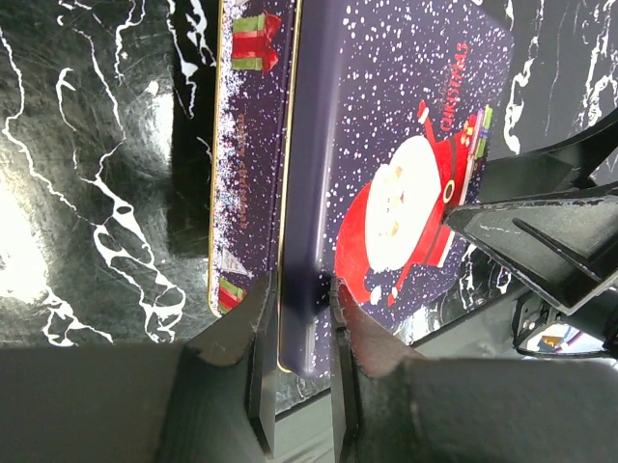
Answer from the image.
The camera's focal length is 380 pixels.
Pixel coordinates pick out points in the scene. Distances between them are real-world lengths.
Please compute the straight-line distance between pixel (374,51) and pixel (134,321). Round it. 8 in.
Work out whether pixel (284,339) or pixel (62,213) is the more distant one. Pixel (62,213).
In this picture, how far from the camera is pixel (486,274)? Round it. 16 in.
In this photo, does pixel (463,306) lie less than 38 in from the point the shot was taken from? True or false? True.
